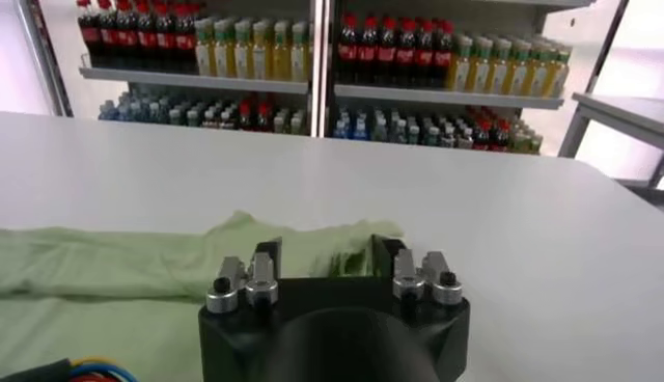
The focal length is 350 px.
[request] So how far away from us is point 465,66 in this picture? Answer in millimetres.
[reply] 1279
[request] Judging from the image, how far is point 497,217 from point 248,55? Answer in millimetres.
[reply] 1179
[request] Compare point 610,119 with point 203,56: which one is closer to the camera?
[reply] point 610,119
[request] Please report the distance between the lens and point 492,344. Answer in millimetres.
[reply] 243
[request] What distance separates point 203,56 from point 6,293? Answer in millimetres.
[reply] 1233
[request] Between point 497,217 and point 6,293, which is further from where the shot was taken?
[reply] point 497,217
